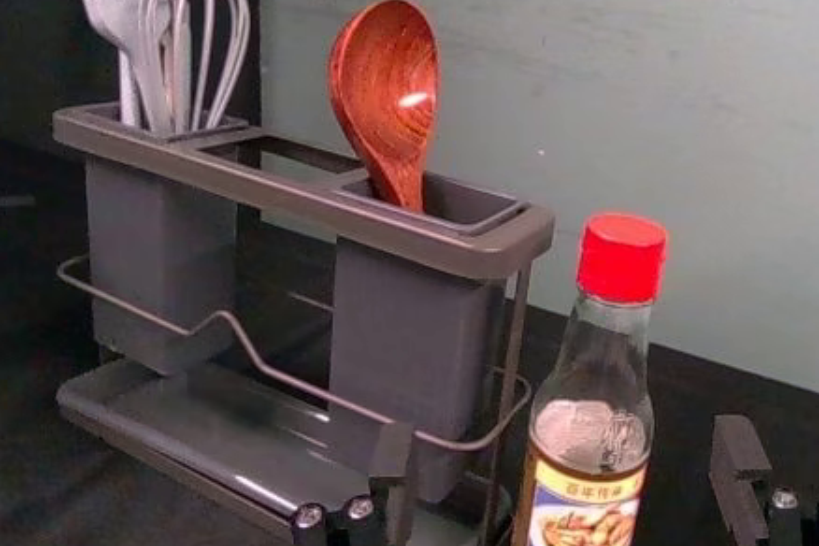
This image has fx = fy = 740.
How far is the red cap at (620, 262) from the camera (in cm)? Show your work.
True size ≈ 3.2 cm
Opposite edges: (615, 302), (628, 215)
Size in the image = √((628 - 615)² + (302 - 215)²) = 88 px
Distance from the camera = focal length × true size / size in the image = 740 × 3.2 / 88 = 26.9 cm
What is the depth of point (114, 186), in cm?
33.8
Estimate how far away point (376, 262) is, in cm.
27.8
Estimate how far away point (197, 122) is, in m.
0.344
